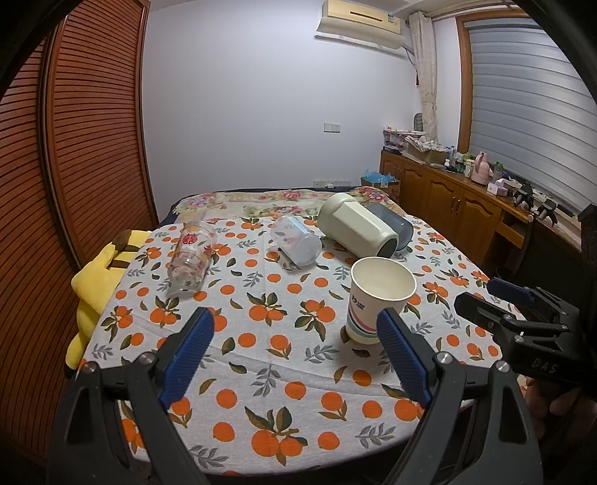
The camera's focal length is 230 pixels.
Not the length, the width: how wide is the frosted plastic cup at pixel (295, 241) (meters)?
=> 0.055 meters, roughly.
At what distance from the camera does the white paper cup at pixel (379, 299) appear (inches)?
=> Looks like 7.6 inches.
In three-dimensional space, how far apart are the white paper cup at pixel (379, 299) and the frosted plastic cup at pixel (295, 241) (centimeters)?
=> 18.6 centimeters
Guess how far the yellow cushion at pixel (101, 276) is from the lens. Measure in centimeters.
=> Its depth is about 40.6 centimeters.
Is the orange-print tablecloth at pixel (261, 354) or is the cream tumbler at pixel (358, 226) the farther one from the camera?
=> The cream tumbler lies farther out.
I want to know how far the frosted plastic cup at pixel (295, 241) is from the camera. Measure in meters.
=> Depth: 0.353 meters.
